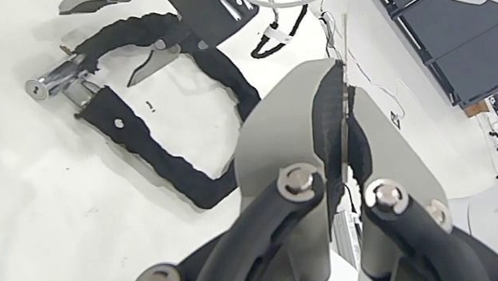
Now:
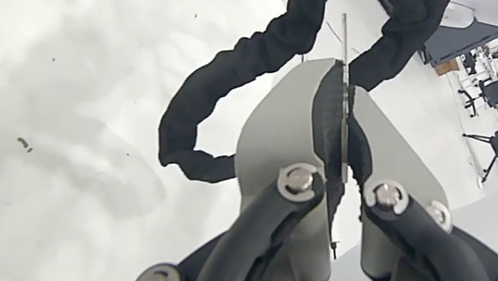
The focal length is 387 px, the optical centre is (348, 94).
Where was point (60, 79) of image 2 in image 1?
[163, 65]
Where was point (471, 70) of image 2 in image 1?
out of view
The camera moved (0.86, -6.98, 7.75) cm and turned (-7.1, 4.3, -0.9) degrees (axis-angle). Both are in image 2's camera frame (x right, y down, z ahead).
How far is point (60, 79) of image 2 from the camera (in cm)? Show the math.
In image 1: (163, 65)
Lens distortion: too large to triangulate
Depth: about 30.0 cm
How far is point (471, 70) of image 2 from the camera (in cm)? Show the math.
In image 1: out of view, so can't triangulate
Depth: about 605.7 cm
